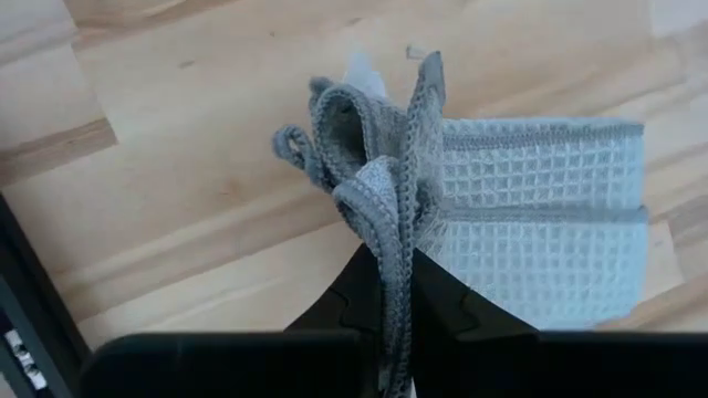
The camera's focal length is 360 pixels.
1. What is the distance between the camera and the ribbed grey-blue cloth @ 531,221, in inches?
Approx. 6.6 inches.
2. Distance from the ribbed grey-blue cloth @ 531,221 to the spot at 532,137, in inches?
Approx. 1.5 inches.
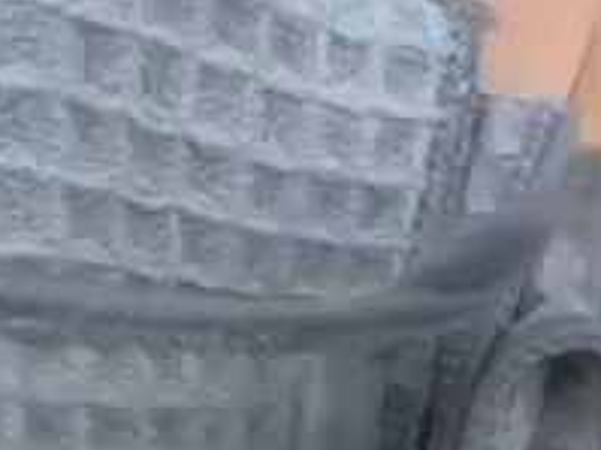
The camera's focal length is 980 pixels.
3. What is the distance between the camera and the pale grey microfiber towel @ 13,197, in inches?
Approx. 3.7 inches.
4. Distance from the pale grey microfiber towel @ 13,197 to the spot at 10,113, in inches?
Approx. 0.3 inches.
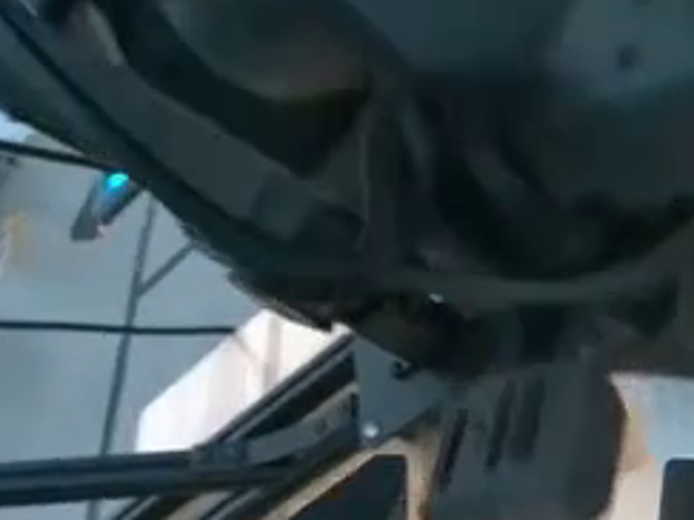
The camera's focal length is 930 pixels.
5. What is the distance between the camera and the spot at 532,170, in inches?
Approx. 8.0 inches.
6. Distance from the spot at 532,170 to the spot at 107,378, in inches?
Approx. 118.0 inches.
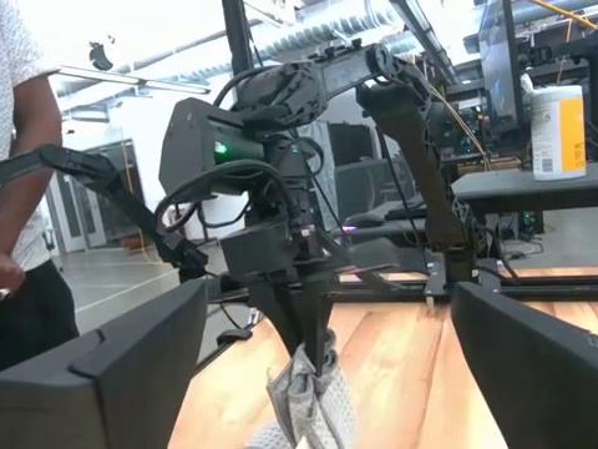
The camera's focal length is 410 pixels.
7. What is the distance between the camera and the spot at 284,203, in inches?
Approx. 13.0 inches.
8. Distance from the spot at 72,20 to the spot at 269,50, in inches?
Approx. 75.3 inches.
